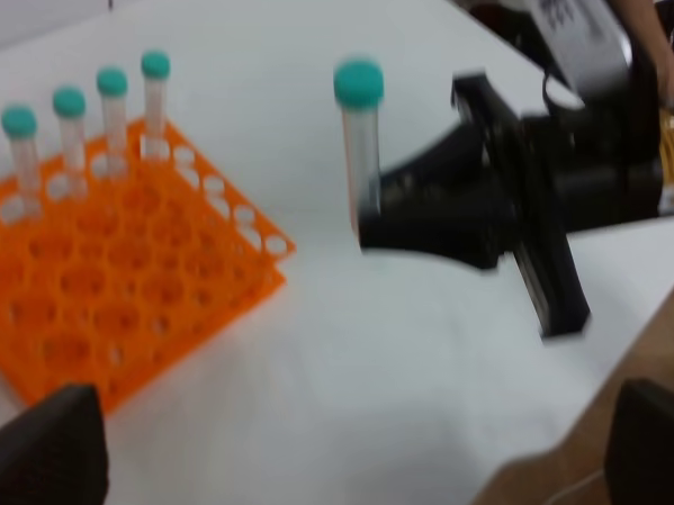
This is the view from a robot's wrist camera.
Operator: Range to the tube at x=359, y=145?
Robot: Maybe 29.4 cm.
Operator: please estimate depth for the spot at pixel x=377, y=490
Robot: 47.2 cm from the camera.
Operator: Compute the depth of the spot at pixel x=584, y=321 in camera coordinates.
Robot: The depth is 31.5 cm.
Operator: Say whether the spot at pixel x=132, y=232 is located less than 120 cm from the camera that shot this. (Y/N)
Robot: Y.
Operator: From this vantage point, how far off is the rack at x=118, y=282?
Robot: Its depth is about 47.1 cm.
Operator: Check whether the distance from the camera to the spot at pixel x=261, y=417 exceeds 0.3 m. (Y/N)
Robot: Y.
